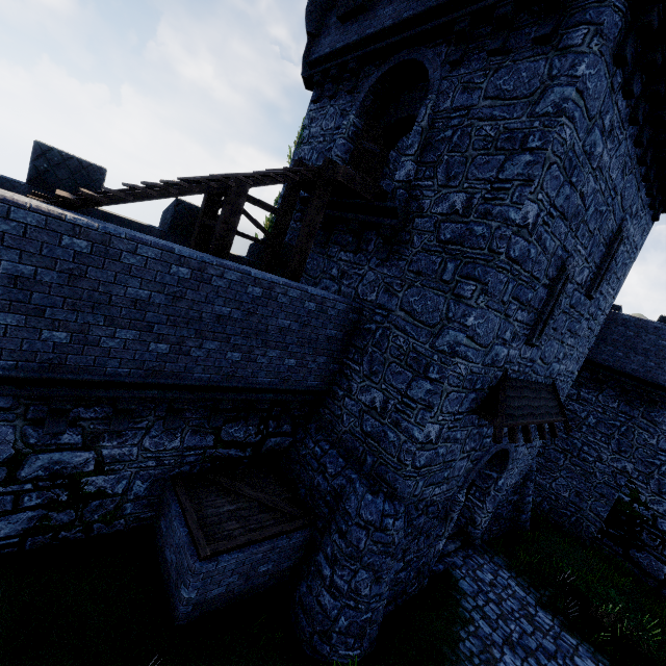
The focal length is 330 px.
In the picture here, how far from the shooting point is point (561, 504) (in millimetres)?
16641

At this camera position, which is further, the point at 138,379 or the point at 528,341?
the point at 528,341

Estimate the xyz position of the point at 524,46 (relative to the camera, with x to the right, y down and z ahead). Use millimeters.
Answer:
(3962, -5916, 6871)

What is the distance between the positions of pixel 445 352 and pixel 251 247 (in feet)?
26.7

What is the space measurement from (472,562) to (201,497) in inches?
367

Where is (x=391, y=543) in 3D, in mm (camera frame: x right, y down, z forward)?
(1277, 4576, 7230)

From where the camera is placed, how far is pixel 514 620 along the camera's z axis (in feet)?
30.7

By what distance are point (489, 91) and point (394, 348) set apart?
6.05 meters

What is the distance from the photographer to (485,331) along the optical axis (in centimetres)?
719

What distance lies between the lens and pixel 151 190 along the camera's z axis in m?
6.07

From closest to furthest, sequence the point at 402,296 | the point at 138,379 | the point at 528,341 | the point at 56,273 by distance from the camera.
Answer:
the point at 56,273, the point at 138,379, the point at 402,296, the point at 528,341

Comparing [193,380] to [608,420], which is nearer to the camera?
[193,380]

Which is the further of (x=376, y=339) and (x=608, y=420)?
(x=608, y=420)

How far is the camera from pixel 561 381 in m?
12.2

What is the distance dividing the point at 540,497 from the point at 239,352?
1820cm

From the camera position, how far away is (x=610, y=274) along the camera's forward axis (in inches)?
440

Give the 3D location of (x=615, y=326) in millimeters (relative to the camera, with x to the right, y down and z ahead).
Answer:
(13370, -320, 15758)

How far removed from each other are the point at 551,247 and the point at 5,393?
1081cm

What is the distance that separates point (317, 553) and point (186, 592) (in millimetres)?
2825

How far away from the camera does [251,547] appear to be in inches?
276

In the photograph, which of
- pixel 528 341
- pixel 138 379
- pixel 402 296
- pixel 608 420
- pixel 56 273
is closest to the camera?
pixel 56 273

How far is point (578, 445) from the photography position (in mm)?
16500

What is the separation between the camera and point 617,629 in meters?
9.80
